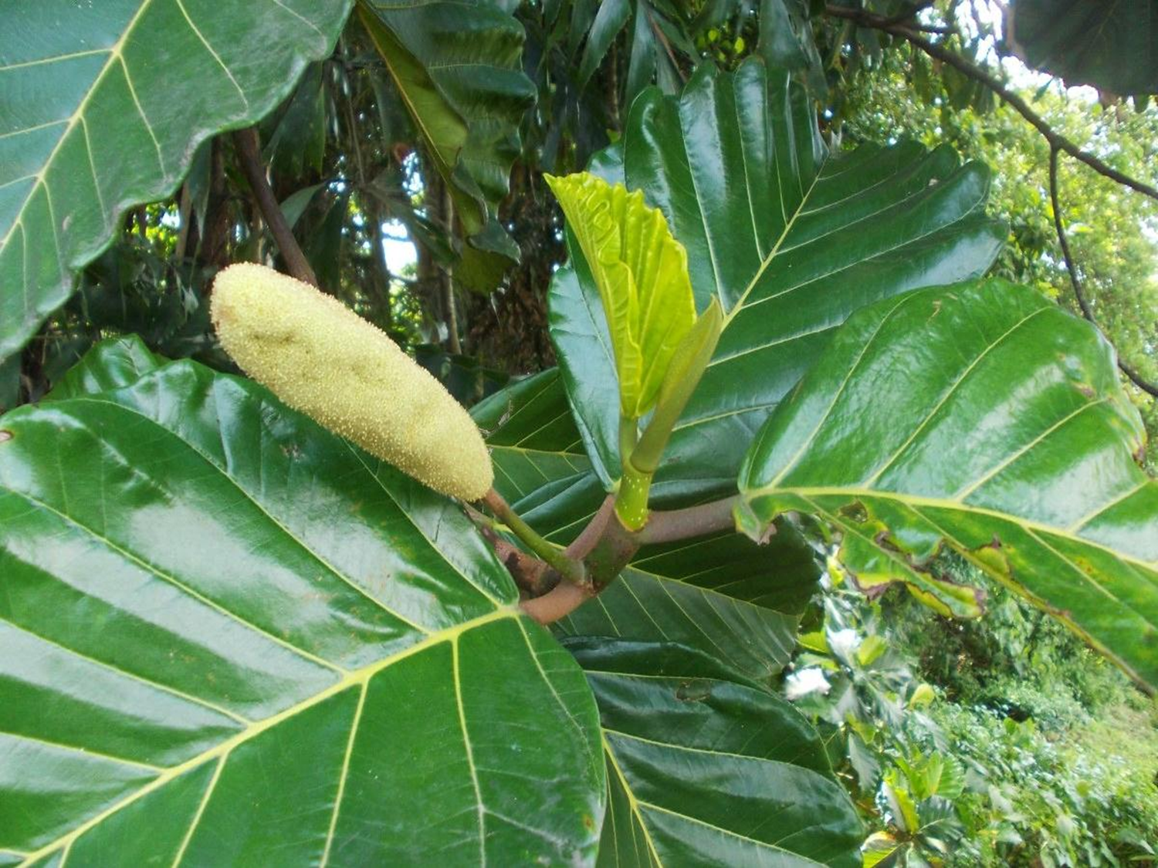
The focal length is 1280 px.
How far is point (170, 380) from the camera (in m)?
0.485
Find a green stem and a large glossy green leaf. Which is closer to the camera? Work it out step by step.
Green stem: pixel (631, 478), depth ~ 48.9 cm
Large glossy green leaf: pixel (763, 254), depth ~ 66.4 cm
Comparison: 48.9 < 66.4
Closer to the camera: green stem
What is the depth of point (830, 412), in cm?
50.9
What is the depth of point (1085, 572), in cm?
43.5
